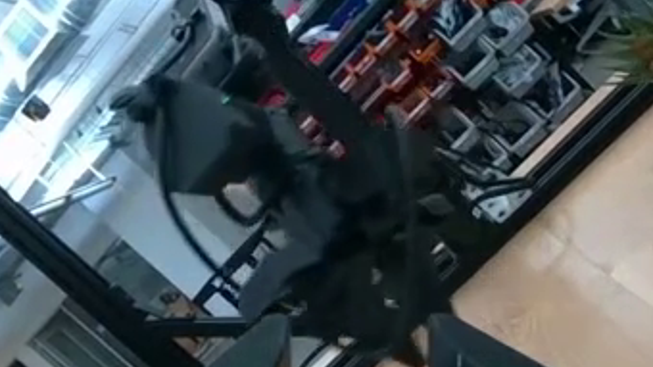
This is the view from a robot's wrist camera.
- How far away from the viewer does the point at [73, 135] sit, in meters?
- The depth is 4.49 m.
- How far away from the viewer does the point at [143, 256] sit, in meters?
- The depth is 4.45 m.
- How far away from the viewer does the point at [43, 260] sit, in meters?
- The depth is 0.73 m.
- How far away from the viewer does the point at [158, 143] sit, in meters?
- The depth is 0.37 m.
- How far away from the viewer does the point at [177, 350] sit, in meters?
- The depth is 0.73 m.
